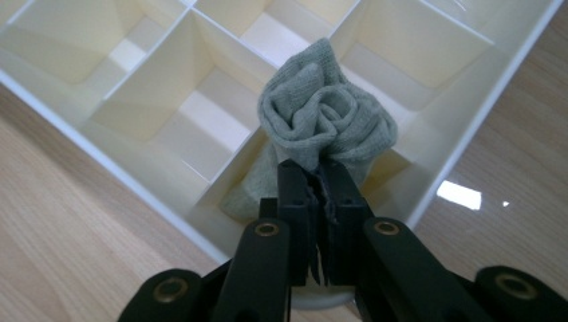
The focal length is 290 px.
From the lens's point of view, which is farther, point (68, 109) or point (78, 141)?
point (68, 109)

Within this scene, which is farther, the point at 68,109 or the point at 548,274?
the point at 548,274

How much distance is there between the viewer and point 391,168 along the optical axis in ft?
0.40

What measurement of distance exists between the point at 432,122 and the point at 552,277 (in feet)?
0.34

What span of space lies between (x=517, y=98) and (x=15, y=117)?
0.29 meters

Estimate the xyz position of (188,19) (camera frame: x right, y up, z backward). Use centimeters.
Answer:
(-4.2, 6.2, -12.6)

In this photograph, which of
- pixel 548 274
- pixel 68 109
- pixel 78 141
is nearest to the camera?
pixel 78 141

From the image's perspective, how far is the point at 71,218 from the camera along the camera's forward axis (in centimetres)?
15.9

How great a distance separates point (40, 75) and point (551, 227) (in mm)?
273

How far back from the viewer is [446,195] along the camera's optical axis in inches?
6.15

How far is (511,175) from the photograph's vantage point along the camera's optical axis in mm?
157

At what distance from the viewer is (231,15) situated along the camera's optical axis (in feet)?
0.50

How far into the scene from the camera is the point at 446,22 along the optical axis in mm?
125

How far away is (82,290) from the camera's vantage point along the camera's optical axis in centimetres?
15.1

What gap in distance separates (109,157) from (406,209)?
8.9 cm

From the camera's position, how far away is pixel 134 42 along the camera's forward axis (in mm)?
175

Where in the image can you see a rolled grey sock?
(324, 110)

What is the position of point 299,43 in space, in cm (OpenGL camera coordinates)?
(0.9, 6.9, -17.2)
